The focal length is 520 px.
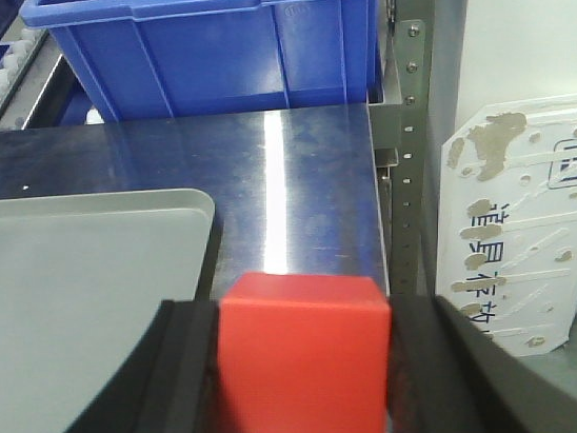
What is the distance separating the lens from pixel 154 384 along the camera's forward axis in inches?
3.55

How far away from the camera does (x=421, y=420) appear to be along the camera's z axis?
81mm

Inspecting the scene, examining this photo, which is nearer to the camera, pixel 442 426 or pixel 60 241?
pixel 442 426

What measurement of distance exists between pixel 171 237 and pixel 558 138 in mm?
670

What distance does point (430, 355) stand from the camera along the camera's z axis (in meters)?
0.10

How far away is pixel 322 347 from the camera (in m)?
0.10

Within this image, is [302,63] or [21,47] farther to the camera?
[21,47]

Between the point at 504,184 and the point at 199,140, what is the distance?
57.1cm

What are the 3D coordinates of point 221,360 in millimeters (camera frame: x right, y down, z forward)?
(-13, 27, 100)

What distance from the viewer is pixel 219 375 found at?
100mm

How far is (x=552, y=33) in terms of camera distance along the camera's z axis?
0.71 metres

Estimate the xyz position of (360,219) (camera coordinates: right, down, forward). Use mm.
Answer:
(60, 3, 431)

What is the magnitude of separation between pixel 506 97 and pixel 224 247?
55.7 cm

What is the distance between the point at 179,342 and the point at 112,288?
1.095ft

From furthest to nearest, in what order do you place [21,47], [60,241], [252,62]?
1. [21,47]
2. [252,62]
3. [60,241]

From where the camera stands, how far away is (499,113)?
2.606ft

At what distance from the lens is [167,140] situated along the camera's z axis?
55.8cm

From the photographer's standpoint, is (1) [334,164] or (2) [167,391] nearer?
(2) [167,391]

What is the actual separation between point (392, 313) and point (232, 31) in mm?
453

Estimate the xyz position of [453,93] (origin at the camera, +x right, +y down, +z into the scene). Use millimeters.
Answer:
(250, -188, 784)

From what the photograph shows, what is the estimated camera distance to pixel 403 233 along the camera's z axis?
0.89 m

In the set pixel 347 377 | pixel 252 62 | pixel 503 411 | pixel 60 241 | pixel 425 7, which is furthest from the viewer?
pixel 425 7

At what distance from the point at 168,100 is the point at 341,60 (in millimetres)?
194
